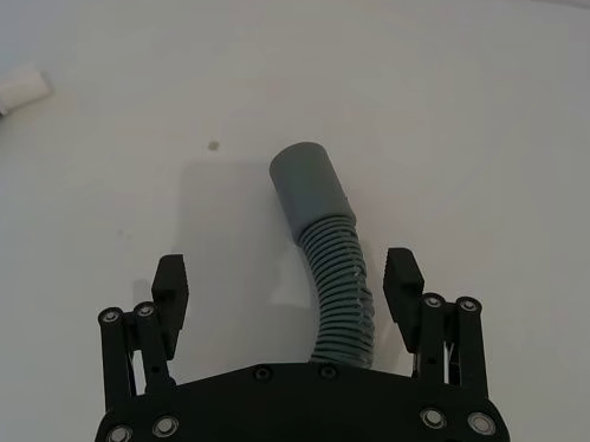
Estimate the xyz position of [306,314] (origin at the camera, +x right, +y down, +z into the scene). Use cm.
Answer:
(0.5, 4.0, 20.1)

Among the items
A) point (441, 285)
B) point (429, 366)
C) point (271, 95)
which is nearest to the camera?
point (429, 366)

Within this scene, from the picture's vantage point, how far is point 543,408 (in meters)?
0.181

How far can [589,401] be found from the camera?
18.2cm

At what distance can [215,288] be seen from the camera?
205mm

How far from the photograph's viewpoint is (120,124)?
0.241 metres

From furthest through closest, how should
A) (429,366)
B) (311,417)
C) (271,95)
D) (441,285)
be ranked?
(271,95) > (441,285) > (429,366) > (311,417)

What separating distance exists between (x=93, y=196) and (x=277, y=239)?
0.093 metres

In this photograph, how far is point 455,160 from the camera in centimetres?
23.2

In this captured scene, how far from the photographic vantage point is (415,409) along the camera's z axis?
109mm

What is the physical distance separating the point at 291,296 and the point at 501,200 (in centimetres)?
10.9

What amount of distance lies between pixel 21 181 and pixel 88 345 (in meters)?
0.092

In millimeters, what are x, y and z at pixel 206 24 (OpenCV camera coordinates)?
(-53, -118, 272)

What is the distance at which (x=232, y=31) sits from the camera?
0.269 meters

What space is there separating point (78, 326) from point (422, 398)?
0.487 feet

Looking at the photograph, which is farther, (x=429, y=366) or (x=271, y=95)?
(x=271, y=95)

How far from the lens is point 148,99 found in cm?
24.9

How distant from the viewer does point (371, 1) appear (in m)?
0.280

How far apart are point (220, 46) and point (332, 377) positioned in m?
0.210

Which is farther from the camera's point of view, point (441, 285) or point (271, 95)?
point (271, 95)

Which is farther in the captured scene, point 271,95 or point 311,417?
point 271,95

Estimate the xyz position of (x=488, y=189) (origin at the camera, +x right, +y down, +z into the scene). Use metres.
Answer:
(0.092, -0.015, 0.225)

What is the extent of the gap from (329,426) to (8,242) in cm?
17.9
